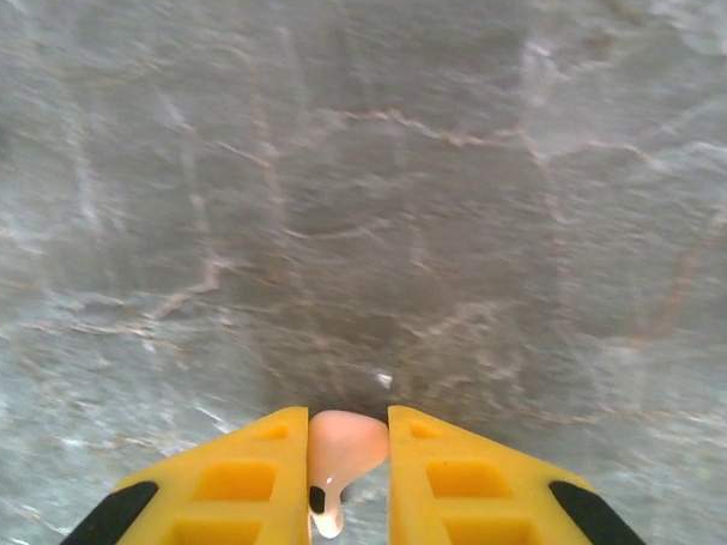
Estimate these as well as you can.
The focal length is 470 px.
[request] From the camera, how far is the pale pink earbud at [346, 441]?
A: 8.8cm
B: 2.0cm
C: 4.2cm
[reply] A
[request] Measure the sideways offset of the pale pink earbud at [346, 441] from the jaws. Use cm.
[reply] 0.1cm left.
